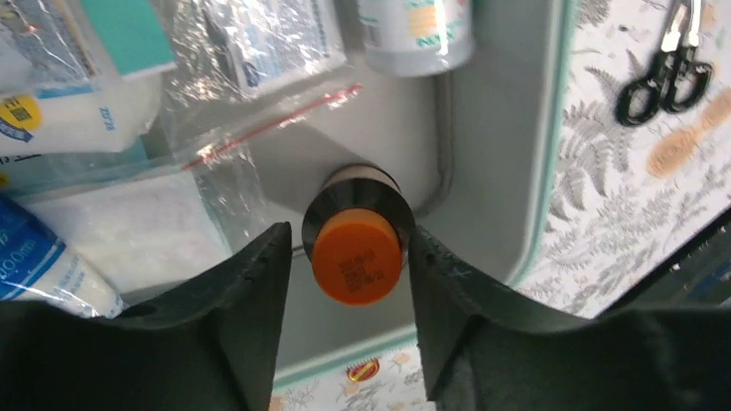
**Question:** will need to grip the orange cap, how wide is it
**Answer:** 28 mm

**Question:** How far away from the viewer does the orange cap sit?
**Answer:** 132 mm

